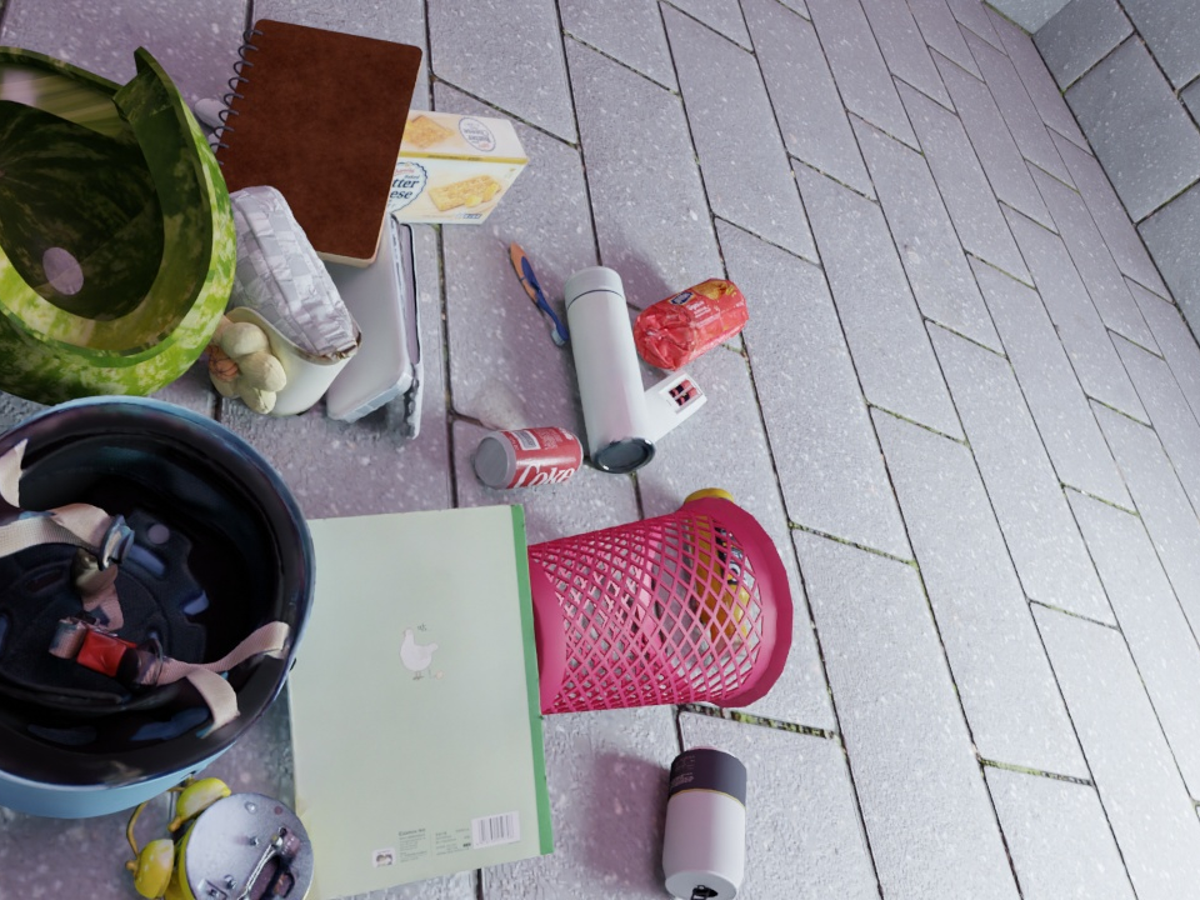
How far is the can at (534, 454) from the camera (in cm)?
106.2
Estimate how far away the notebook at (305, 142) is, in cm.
102.9
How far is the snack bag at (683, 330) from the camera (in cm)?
132.6
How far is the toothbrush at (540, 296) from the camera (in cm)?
123.7
